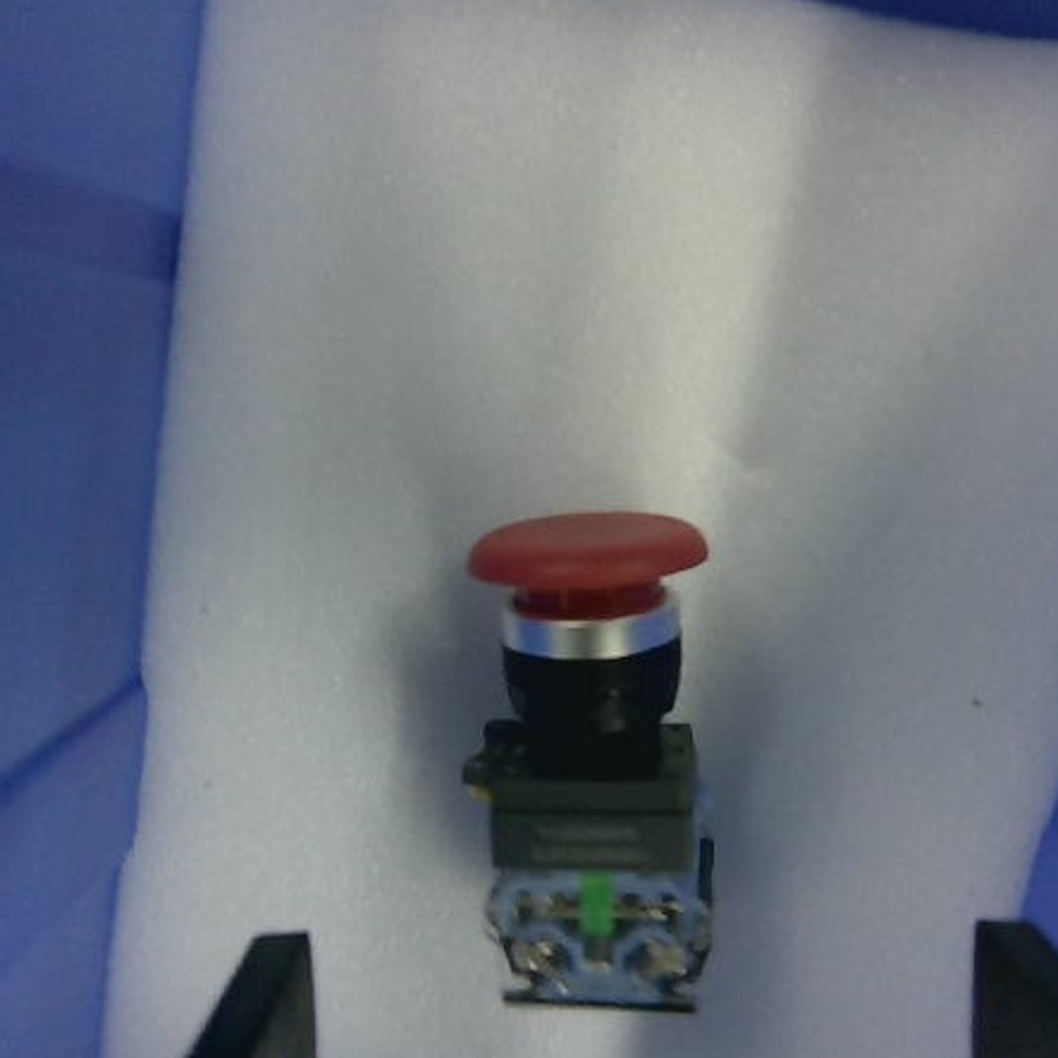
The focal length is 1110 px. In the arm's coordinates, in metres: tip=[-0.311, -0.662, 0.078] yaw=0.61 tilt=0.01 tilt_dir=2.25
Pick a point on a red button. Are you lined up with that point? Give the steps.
Red button: at (583, 564)
Where the gripper would land: (628, 902)
Error right in the picture ~ -0.006 m
Error up in the picture ~ 0.054 m
Picture right, in the arm's axes = (cos(yaw), sin(yaw)) = (cos(0.61), sin(0.61)) = (0.820, 0.573)
Picture up, in the arm's axes = (-sin(yaw), cos(yaw)) = (-0.573, 0.820)
Move = error right * picture right + error up * picture up = -0.006 * (0.820, 0.573) + 0.054 * (-0.573, 0.820) = (-0.036, 0.041) m
New position = tip + move = (-0.311, -0.662) + (-0.036, 0.041) = (-0.347, -0.621) m
Length of the move = sqrt((-0.036)**2 + 0.041**2) = 0.055 m
Lined up (within 0.02 m)? 0.055 >= 0.02, so no
